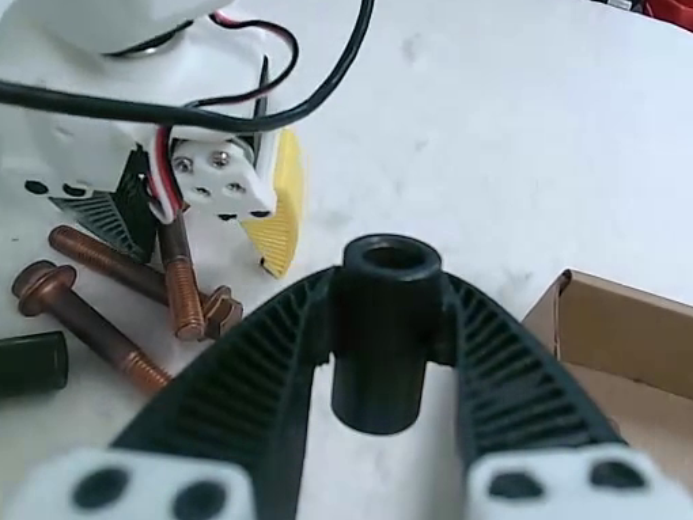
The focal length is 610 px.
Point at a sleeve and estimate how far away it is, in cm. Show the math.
Pixel: (387, 336)
Edge pixels: (391, 235), (394, 433)
Apparent size = sqrt((394 - 391)^2 + (433 - 235)^2) = 198 px
True size ≈ 4.2 cm
Depth = focal length * true size / apparent size = 610 * 4.2 / 198 = 12.9 cm
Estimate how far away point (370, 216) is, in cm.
28.4
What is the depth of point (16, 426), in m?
0.190
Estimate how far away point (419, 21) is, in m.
0.409
